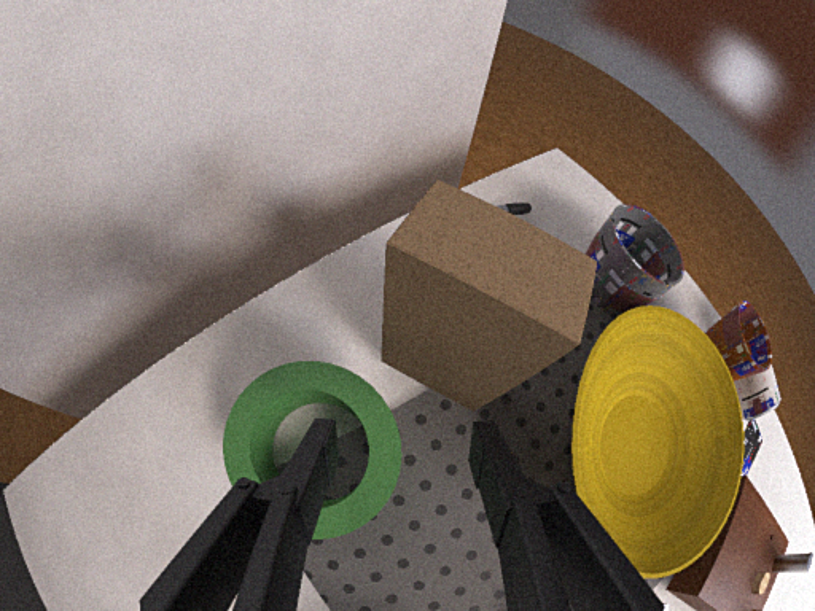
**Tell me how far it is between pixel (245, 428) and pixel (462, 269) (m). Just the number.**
0.16

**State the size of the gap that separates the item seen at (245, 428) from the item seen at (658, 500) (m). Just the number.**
0.11

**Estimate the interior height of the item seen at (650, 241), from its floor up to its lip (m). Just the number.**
0.07

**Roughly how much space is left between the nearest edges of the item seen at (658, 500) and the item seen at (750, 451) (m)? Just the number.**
0.12

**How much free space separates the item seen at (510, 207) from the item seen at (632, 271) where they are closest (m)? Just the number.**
0.08

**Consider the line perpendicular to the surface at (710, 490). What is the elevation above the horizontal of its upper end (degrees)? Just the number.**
46

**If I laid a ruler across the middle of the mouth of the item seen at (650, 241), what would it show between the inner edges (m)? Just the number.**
0.09

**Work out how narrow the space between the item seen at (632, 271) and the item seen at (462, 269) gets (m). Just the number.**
0.13

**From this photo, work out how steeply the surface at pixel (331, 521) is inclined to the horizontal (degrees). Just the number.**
0

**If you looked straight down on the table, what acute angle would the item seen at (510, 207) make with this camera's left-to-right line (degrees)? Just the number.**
15

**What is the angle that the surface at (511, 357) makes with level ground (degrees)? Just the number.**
90

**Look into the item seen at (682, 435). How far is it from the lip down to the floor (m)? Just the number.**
0.06

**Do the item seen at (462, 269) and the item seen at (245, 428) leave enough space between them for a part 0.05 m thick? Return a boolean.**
false

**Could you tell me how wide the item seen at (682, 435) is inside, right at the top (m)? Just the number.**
0.22

